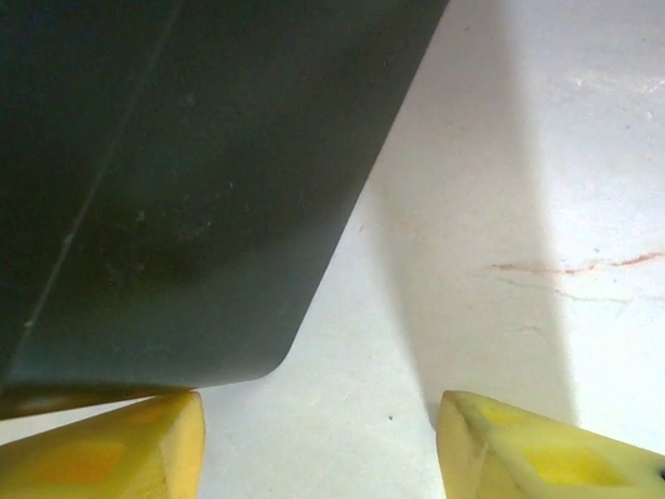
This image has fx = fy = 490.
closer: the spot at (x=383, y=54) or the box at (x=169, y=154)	box at (x=169, y=154)
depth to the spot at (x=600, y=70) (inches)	4
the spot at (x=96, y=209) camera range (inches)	2
